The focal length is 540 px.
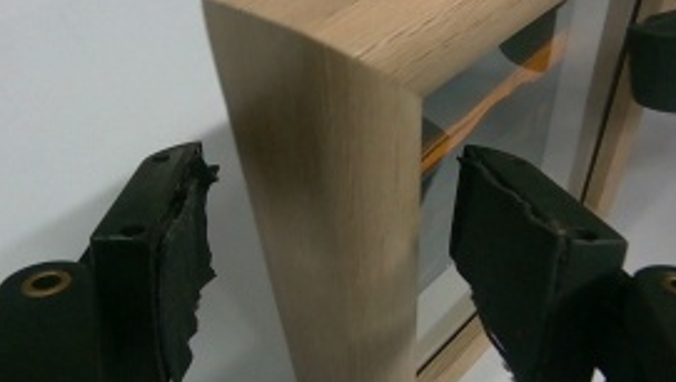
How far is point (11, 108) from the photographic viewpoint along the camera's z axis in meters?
0.186

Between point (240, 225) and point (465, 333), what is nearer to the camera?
point (465, 333)

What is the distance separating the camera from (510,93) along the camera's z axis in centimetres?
10.6

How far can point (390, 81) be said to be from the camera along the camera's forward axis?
0.062 meters

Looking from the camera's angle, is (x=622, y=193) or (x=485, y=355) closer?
(x=485, y=355)

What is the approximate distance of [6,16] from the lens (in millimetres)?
207

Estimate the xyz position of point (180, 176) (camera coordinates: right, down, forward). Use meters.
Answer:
(-0.026, -0.002, 0.088)

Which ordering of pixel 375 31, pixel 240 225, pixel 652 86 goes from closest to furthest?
pixel 375 31 → pixel 652 86 → pixel 240 225

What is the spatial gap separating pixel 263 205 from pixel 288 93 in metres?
0.021

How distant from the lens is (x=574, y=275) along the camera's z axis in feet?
0.227

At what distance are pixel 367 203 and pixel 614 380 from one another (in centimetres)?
3.9

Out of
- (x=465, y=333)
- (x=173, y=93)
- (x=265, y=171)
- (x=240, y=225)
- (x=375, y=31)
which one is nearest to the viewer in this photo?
(x=375, y=31)

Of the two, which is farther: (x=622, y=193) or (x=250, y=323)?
(x=622, y=193)

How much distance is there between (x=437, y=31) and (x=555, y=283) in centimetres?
3.4

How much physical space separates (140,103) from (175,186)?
4.99 inches

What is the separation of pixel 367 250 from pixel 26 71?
0.173 meters

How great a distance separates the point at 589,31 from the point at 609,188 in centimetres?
7.5

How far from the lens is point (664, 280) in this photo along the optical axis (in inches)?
2.72

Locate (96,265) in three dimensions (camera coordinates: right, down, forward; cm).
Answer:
(-3.3, 1.0, 7.0)

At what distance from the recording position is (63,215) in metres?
0.169

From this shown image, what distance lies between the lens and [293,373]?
15.9 centimetres

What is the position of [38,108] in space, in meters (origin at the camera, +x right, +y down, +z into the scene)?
(-0.110, -0.030, 0.188)

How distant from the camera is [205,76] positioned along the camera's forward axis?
0.210 metres
